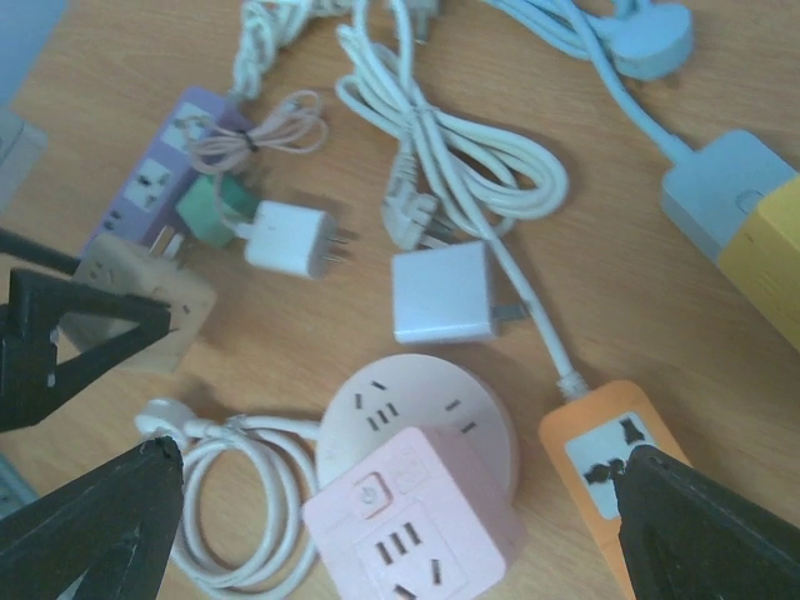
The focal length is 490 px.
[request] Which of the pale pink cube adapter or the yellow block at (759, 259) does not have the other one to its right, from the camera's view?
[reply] The yellow block.
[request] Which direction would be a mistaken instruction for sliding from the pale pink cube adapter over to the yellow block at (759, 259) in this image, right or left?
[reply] Left.
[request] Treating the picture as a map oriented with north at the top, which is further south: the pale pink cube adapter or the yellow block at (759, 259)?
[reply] The pale pink cube adapter.
